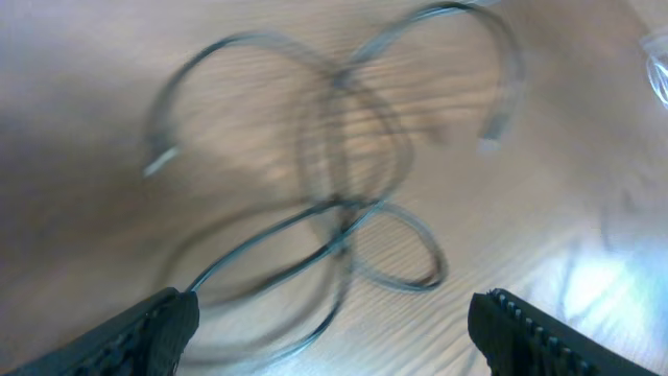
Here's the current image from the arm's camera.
### What's the depth to point (376, 308)? Reply in plain English.
Point (376, 308) appears at a camera distance of 25.7 cm.

### Camera distance of point (348, 213)? Reply in plain English.
The z-distance from the camera to point (348, 213) is 27.5 cm.

### Point (397, 38) or point (64, 22), which one's closer? Reply in plain English.
In this photo, of point (64, 22) and point (397, 38), the one closer to the camera is point (64, 22).

